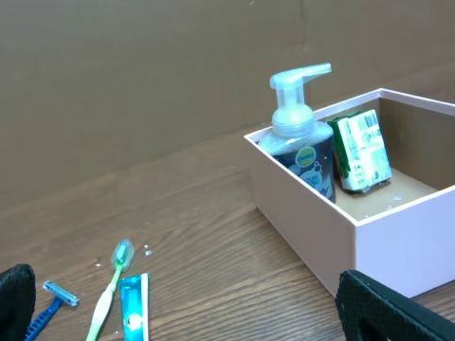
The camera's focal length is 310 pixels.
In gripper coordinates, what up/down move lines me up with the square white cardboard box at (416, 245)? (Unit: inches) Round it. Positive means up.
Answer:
-3
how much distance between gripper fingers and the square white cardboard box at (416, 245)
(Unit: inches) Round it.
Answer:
8
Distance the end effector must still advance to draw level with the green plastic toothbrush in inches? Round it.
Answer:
9
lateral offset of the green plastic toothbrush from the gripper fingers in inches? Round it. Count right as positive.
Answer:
-3
